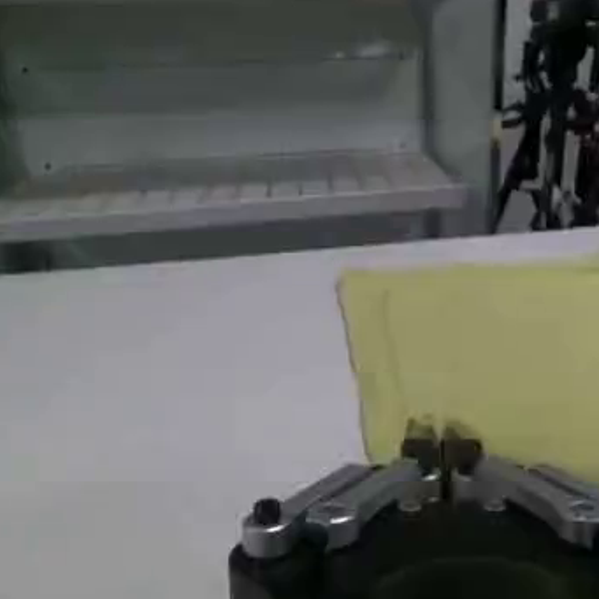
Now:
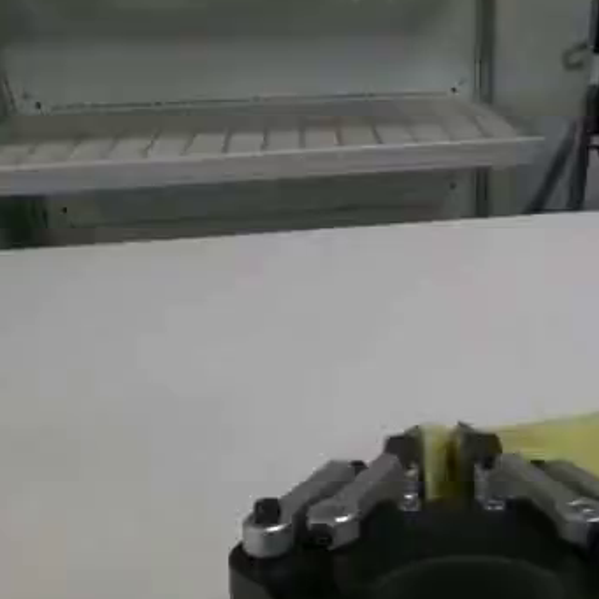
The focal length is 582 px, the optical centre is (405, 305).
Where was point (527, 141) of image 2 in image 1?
[459, 187]
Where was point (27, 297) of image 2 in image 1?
[58, 301]
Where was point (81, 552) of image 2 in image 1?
[103, 416]
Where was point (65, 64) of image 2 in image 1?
[71, 131]
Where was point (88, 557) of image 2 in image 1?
[107, 418]
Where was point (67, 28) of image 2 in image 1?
[73, 103]
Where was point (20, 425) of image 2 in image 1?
[62, 366]
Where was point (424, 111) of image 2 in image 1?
[375, 164]
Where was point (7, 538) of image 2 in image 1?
[62, 412]
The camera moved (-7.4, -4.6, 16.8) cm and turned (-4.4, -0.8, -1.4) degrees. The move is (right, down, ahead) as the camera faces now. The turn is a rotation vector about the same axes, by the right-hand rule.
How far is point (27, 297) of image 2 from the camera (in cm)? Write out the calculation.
In image 1: (58, 301)
Lens distortion: small
With the camera's turn undone = (58, 301) rotated by (4.4, 0.8, 1.4) degrees = (68, 248)
Disparity in y = 248 - 297 = -49 px
Pixels from centre = 248 - 305 = -57 px
Depth = (focal length * move down - pixels from centre * move ahead) / disparity = (582 * (-4.6) - (-57) * 16.8) / (-49) = (-2677.2 - (-957.6)) / (-49) = -1719.6 / (-49) = 35.1 cm
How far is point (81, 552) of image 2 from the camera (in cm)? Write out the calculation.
In image 1: (103, 416)
Lens distortion: small
With the camera's turn undone = (103, 416) rotated by (4.4, 0.8, 1.4) degrees = (114, 363)
Disparity in y = 363 - 552 = -189 px
Pixels from centre = 363 - 305 = 58 px
Depth = (focal length * move down - pixels from centre * move ahead) / disparity = (582 * (-4.6) - 58 * 16.8) / (-189) = (-2677.2 - 974.4) / (-189) = -3651.6 / (-189) = 19.3 cm
